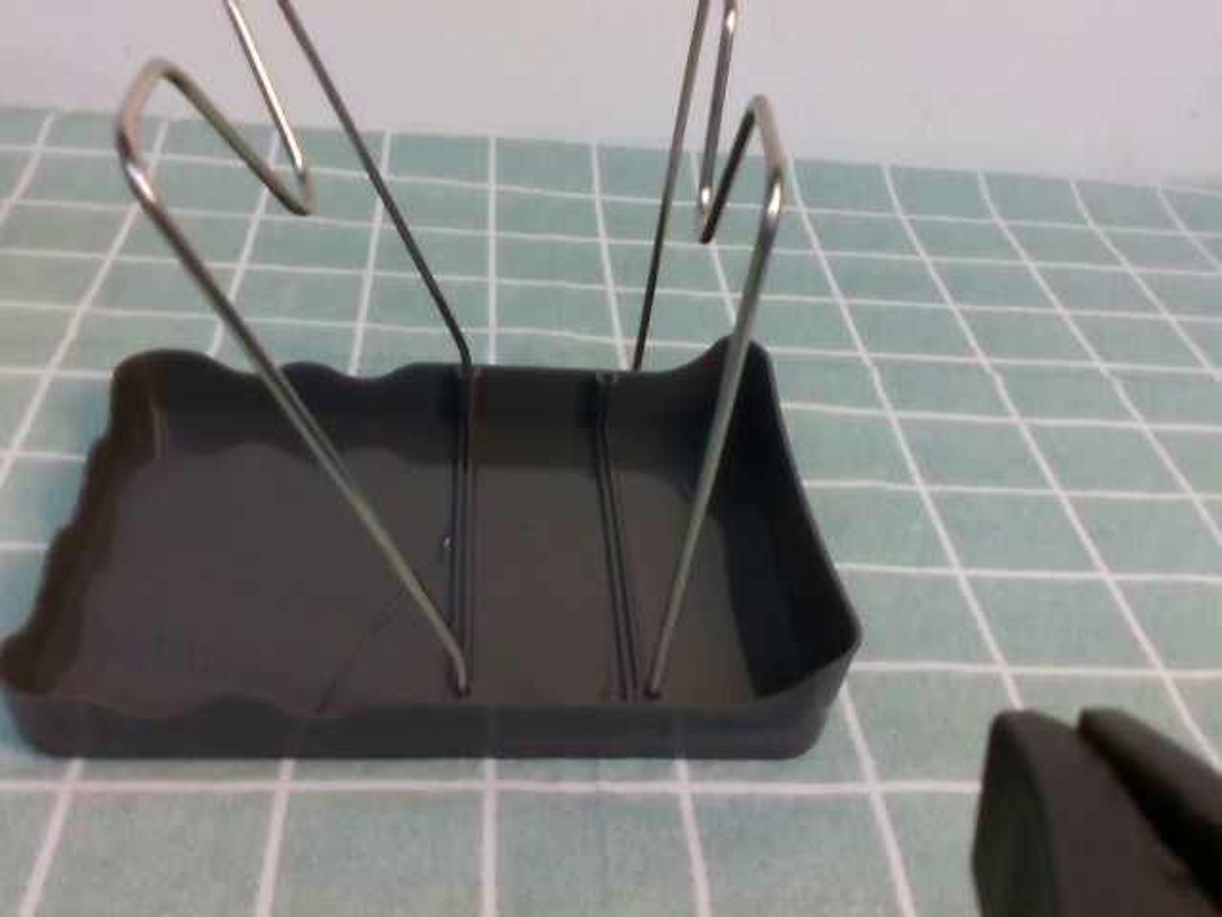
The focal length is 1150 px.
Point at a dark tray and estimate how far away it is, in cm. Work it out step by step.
Pixel: (214, 619)
Edge pixels: (52, 548), (824, 550)
Size in pixels = √((824 − 52)² + (550 − 548)²) = 772 px
True size ≈ 27.0 cm
Depth = focal length × true size / size in pixels = 1150 × 27.0 / 772 = 40.2 cm
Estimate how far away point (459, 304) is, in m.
0.565
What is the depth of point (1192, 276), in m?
0.696
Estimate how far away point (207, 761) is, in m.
0.363
